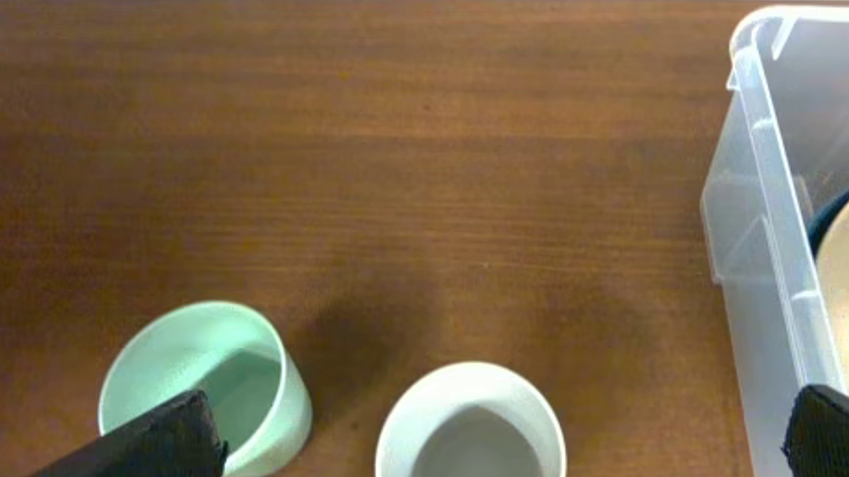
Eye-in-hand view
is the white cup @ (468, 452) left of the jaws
Yes.
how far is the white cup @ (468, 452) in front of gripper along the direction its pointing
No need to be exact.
16 cm in the pointing direction.
